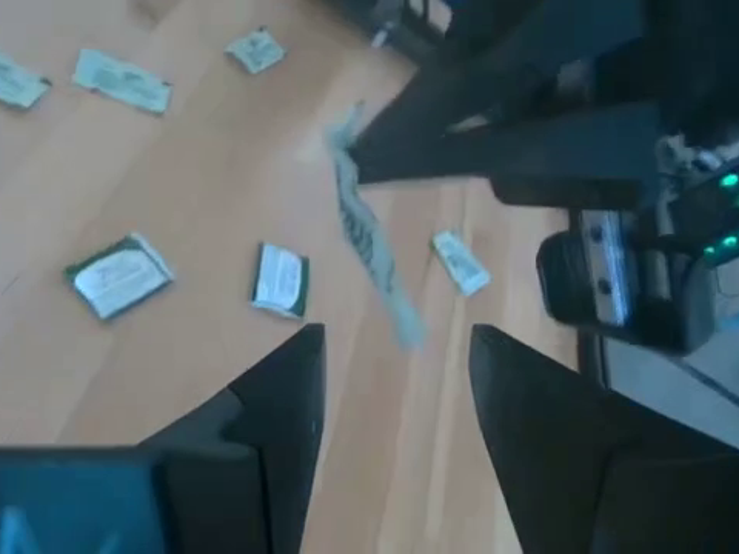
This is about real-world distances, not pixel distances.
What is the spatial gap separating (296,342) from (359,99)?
443 millimetres

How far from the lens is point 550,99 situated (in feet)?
0.478

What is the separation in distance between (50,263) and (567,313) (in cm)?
26.0

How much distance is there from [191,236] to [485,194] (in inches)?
13.42

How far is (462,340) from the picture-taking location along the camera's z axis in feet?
1.392

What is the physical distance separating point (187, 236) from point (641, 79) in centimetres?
26.3

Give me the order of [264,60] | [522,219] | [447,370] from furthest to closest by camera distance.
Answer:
[522,219]
[264,60]
[447,370]

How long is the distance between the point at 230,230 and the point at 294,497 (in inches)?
11.02

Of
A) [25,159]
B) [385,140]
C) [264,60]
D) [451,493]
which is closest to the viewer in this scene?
[385,140]

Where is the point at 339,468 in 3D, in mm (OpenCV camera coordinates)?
(-19, 118, 307)

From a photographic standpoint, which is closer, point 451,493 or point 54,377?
point 54,377

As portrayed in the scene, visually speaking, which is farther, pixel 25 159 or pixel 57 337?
pixel 25 159

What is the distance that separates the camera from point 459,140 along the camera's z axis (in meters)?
0.129

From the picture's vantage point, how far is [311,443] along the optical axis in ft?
0.312

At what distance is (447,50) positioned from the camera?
15.2 centimetres

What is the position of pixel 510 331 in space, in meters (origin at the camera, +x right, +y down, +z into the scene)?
(0.129, 0.050, 0.468)

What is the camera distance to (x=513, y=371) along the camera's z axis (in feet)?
0.277

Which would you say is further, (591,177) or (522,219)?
(522,219)

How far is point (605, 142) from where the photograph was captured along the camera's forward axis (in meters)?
0.138

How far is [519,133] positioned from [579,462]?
9.3 centimetres

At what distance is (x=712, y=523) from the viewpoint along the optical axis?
0.151 feet

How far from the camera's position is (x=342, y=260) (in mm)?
386

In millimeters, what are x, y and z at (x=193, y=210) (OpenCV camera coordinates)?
(-119, -45, 330)
